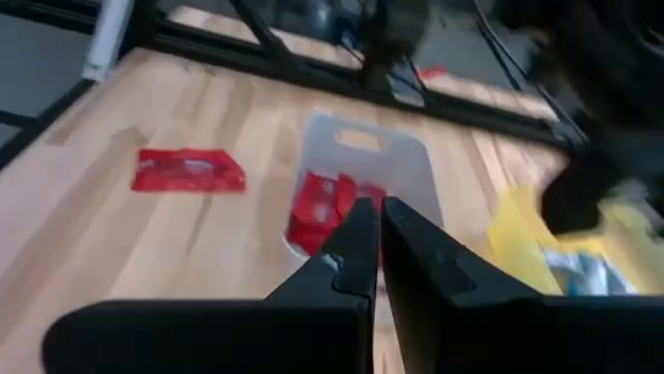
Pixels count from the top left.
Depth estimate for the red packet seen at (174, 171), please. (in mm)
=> about 409 mm
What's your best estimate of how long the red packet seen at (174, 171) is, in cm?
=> about 10.5 cm
